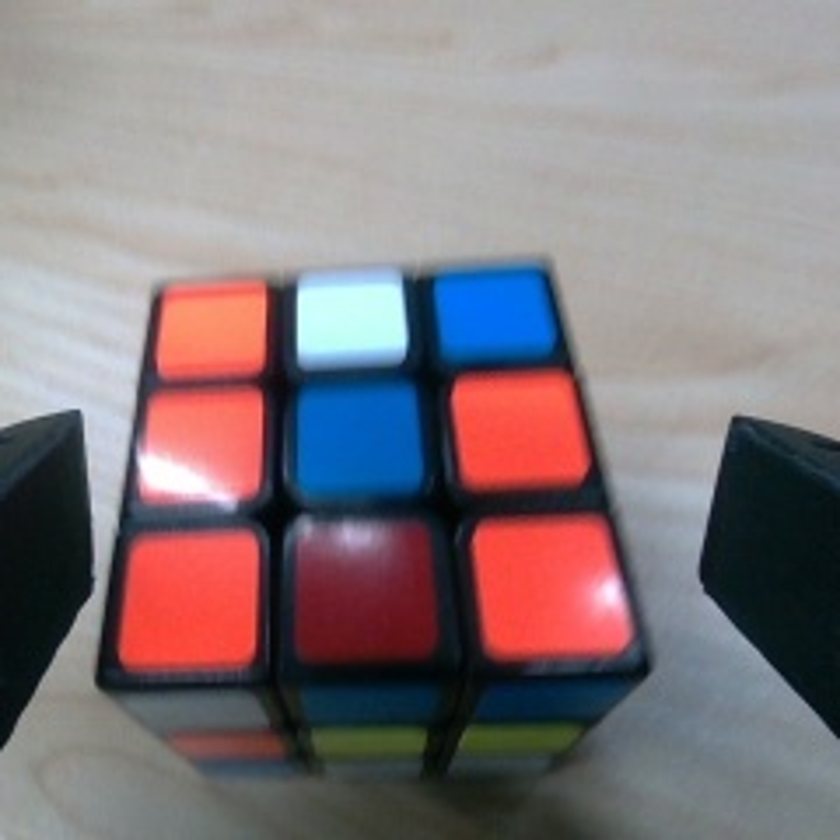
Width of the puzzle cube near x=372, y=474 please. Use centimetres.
5.4 centimetres
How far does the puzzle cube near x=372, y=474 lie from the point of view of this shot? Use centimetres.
8.7 centimetres
